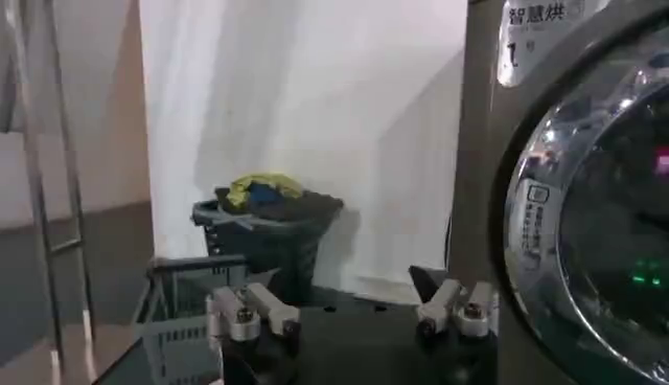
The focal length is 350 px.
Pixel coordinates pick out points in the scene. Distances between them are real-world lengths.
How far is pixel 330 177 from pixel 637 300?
102.8cm

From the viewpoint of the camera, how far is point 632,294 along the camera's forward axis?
511 mm

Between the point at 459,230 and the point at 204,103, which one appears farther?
the point at 204,103

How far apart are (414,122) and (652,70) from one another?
0.85m

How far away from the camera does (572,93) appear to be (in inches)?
16.92

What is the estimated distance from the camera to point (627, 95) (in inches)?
16.18

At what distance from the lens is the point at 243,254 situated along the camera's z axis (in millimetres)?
1206

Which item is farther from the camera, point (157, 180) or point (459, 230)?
point (157, 180)

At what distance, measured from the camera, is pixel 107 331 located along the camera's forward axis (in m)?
1.12

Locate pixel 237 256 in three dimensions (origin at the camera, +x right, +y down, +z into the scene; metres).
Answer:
(-0.324, 0.220, 1.179)

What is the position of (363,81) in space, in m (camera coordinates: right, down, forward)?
(0.115, -0.416, 1.288)

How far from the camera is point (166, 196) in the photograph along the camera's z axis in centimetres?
171.3

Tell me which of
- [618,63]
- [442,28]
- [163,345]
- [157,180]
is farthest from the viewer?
[157,180]

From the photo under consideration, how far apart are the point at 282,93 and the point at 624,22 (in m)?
1.15

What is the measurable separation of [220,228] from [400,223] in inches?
26.51

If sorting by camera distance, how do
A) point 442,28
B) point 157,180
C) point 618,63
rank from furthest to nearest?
1. point 157,180
2. point 442,28
3. point 618,63

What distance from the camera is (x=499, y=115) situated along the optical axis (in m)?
0.50

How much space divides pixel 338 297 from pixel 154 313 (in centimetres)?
71.1

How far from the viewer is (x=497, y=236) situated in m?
0.53

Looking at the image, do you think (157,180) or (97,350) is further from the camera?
(157,180)

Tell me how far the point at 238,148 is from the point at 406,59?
0.79 metres

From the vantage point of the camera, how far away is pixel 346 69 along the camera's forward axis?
1302 mm

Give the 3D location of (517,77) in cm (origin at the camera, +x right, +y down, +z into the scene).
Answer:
(25.9, -16.0, 47.7)
